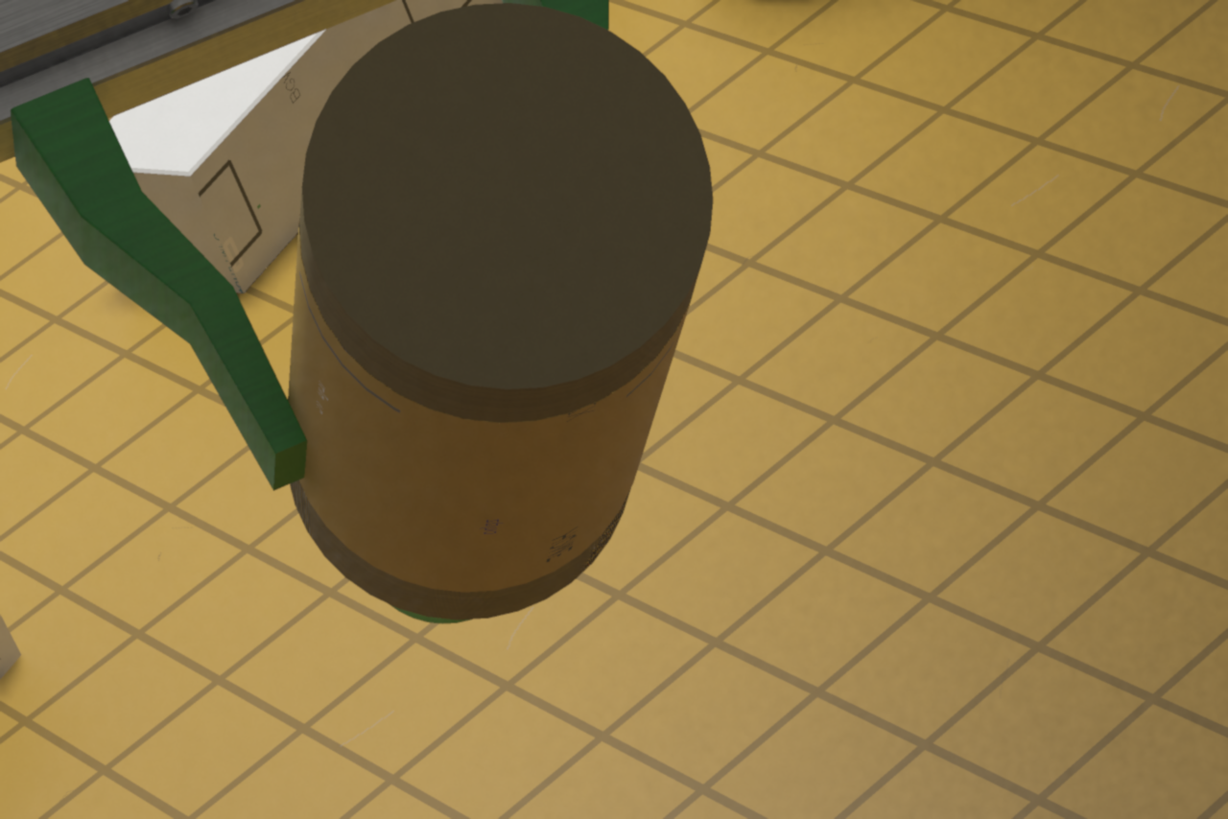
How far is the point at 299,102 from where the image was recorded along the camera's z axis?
3.946 feet

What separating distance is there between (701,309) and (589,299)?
491 millimetres

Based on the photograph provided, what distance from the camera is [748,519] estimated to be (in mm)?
1040

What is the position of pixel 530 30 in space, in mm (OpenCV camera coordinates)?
(-12, -53, 637)

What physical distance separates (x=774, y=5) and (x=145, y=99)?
1.678 ft

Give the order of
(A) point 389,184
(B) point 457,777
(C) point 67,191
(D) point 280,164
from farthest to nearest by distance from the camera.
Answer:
(D) point 280,164 > (B) point 457,777 > (C) point 67,191 > (A) point 389,184

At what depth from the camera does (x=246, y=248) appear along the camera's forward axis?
119.0 cm

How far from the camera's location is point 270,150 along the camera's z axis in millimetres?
1194

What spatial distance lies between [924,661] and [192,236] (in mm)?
290

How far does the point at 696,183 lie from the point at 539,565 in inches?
3.97

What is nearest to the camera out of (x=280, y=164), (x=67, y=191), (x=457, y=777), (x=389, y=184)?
(x=389, y=184)

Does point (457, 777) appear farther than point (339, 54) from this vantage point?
No

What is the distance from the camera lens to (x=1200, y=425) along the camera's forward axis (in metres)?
1.013

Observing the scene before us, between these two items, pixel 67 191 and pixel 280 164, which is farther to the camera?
pixel 280 164

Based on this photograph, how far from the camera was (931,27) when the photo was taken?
3.894ft

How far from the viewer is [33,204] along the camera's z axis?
1267mm

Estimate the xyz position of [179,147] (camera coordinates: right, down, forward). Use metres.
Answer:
(-0.113, -0.068, 1.182)

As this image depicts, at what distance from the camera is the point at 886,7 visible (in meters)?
1.202

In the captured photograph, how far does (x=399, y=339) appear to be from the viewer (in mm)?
621

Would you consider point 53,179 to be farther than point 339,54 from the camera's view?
No

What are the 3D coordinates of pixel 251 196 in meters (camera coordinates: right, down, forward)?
(-0.095, -0.056, 1.190)

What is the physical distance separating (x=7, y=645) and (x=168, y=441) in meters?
0.083

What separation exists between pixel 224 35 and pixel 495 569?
95 millimetres
